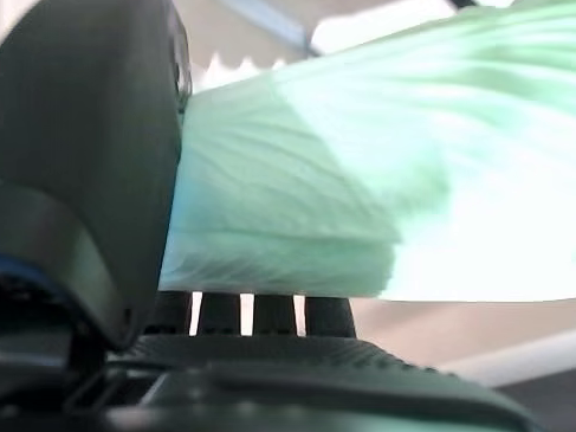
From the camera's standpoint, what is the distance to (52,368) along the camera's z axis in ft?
0.143

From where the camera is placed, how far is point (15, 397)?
0.141ft

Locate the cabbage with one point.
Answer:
(422, 186)

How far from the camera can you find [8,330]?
0.044 metres

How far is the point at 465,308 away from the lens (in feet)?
0.908
